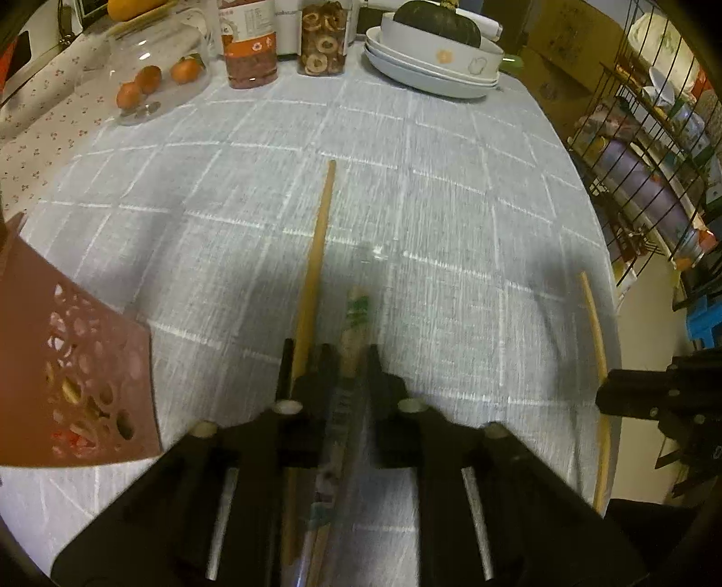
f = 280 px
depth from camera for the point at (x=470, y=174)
19.3 cm
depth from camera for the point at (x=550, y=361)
13.5 cm
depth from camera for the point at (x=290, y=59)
26.8 cm
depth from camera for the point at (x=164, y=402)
10.9 cm
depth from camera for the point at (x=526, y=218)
18.2 cm
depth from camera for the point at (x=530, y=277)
15.9 cm
